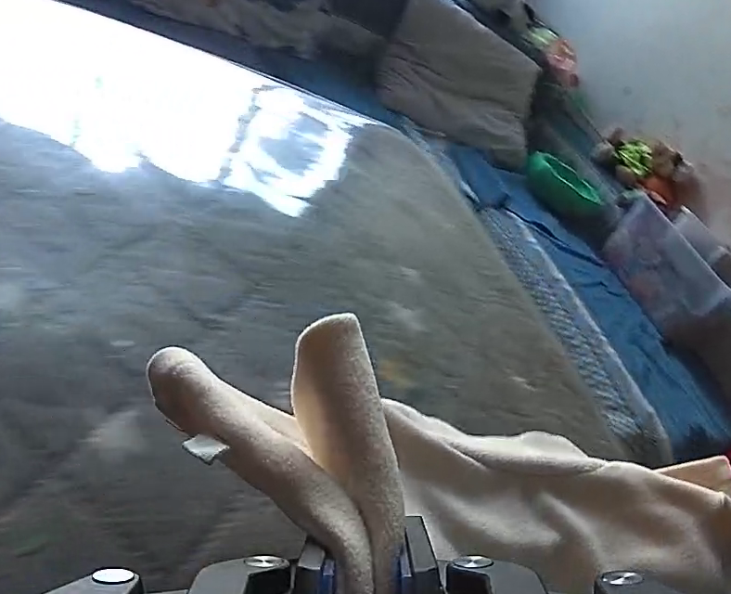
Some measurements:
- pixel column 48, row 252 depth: 26.5 cm.
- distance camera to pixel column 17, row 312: 23.3 cm.
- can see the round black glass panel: No.
